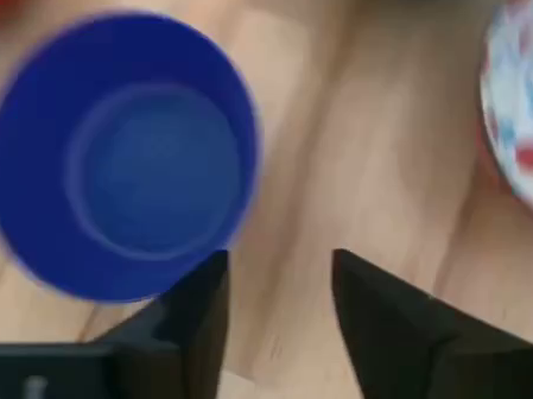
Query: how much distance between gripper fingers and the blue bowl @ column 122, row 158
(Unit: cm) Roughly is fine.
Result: 12
